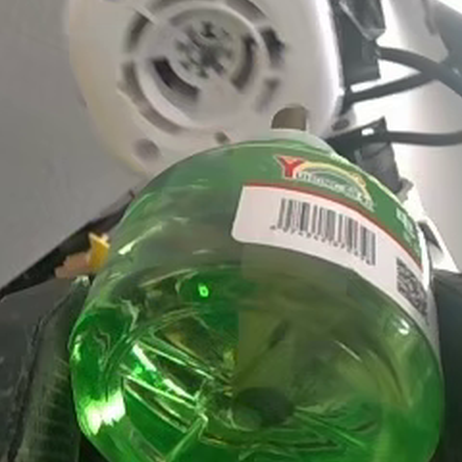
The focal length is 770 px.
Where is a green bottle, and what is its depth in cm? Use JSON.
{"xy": [255, 355], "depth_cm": 8.6}
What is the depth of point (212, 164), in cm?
10.0
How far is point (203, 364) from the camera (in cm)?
8.8
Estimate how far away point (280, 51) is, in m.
0.15
